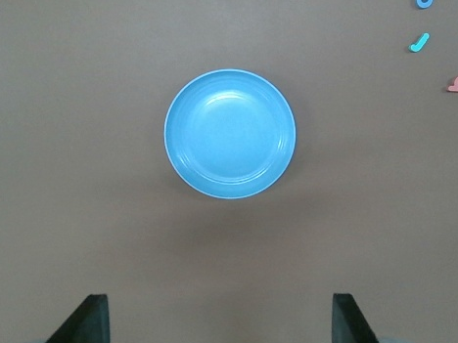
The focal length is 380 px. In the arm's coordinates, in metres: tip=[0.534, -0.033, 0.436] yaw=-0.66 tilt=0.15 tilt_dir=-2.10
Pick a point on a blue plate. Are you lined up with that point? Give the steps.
Blue plate: pixel (230, 122)
Where the gripper would land: (233, 134)
Offset right in the picture ≈ -0.004 m
Offset up in the picture ≈ 0.018 m
Picture right, in the arm's axes = (cos(yaw), sin(yaw)) = (cos(-0.66), sin(-0.66)) = (0.790, -0.613)
Picture up, in the arm's axes = (-sin(yaw), cos(yaw)) = (0.613, 0.790)
Move = offset right × picture right + offset up × picture up = -0.004 × (0.790, -0.613) + 0.018 × (0.613, 0.790) = (0.008, 0.017) m
New position = tip + move = (0.534, -0.033) + (0.008, 0.017) = (0.542, -0.016) m
Length of the move = √(0.008² + 0.017²) = 0.019 m
Lined up (within 0.02 m)? 0.019 < 0.02, so yes
